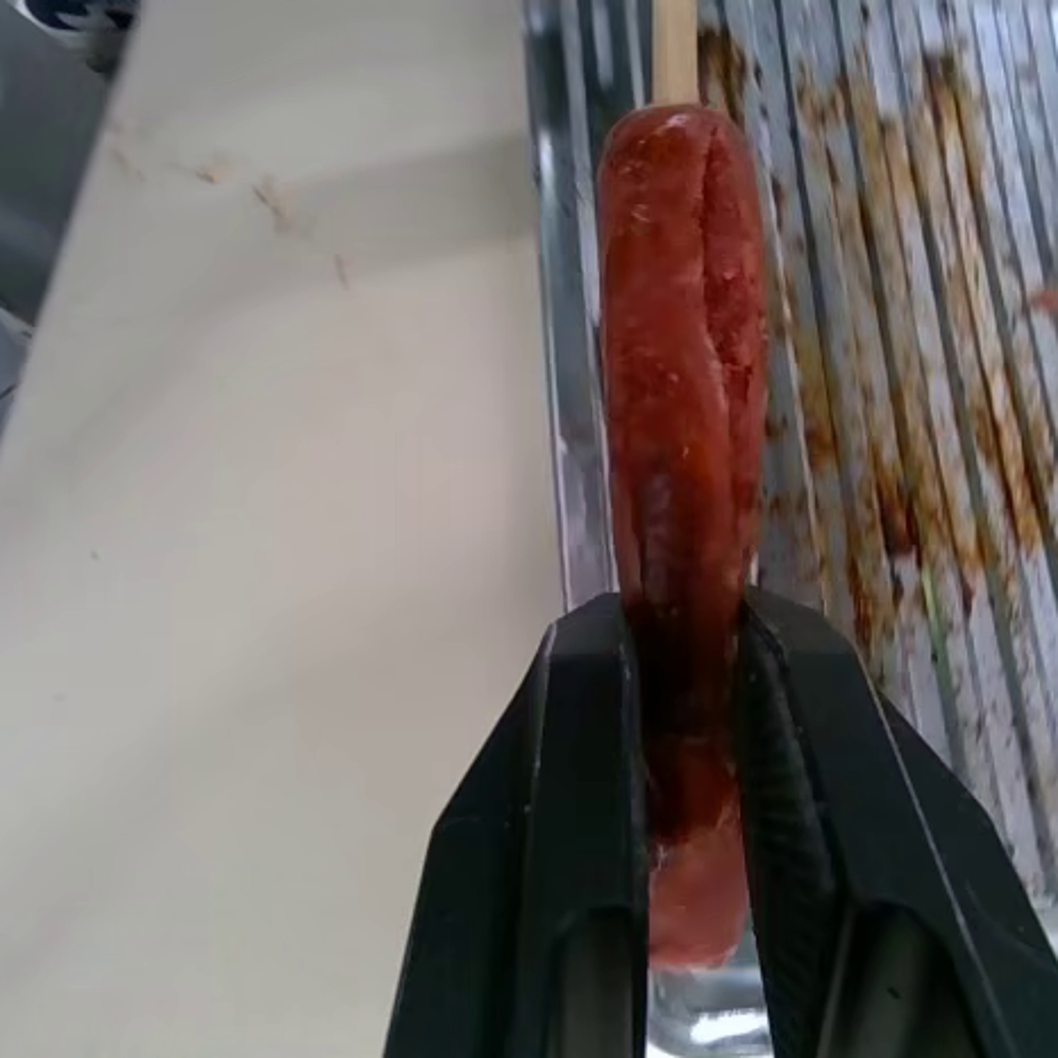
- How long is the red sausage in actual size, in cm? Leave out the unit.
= 9.3
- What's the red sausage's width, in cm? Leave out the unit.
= 1.5
